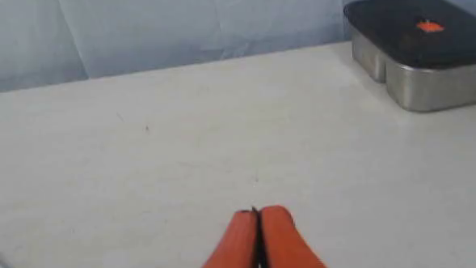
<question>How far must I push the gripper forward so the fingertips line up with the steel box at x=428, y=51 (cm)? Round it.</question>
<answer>around 39 cm</answer>
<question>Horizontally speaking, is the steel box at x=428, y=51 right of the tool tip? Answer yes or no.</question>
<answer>yes</answer>
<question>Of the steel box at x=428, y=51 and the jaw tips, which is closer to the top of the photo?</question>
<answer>the steel box at x=428, y=51</answer>
